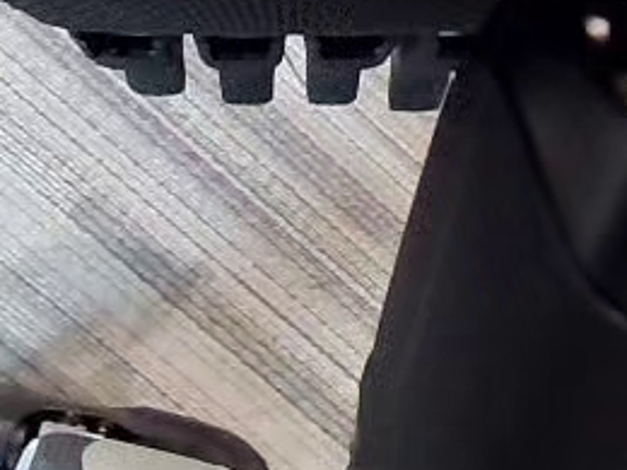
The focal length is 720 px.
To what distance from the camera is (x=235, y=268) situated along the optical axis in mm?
488

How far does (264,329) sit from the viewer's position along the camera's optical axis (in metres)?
0.491

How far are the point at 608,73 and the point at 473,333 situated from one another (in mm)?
22

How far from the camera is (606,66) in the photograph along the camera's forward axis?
0.049m

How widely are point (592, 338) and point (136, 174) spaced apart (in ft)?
1.480

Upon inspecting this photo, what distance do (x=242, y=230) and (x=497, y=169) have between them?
440mm

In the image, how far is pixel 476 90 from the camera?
5.9cm

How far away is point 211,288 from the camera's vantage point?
1.584 feet

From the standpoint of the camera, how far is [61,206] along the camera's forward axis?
463mm

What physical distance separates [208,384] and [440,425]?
0.430 metres

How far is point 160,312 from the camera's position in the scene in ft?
1.554

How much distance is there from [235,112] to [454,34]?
0.439 m

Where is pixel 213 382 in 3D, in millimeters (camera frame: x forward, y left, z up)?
(479, 65, -94)

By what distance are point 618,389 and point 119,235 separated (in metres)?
0.446

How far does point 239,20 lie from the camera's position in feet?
0.229

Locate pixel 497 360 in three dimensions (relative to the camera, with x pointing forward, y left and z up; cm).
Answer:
(5.6, -1.4, -0.9)

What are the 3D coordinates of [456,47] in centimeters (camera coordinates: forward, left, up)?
(7.5, -1.5, 2.0)

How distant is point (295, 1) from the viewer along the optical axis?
6.2cm
